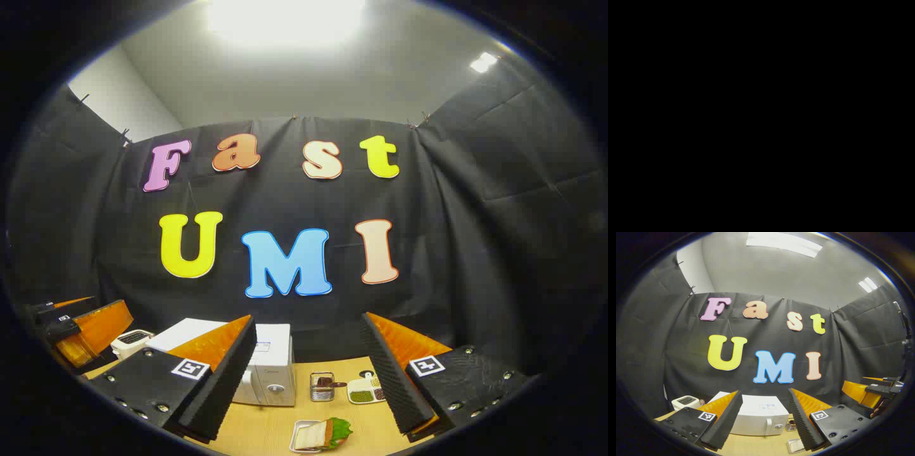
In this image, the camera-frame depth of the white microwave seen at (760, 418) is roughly 347 mm.
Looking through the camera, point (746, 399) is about 556 mm away.
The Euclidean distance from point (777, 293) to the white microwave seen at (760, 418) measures 2596 mm.
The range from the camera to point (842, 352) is 863 mm.
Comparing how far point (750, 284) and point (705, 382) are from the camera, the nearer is point (705, 382).
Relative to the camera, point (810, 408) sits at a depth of 80 mm.
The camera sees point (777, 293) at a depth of 2160 mm.
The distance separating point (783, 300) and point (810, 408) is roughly 1187 mm.
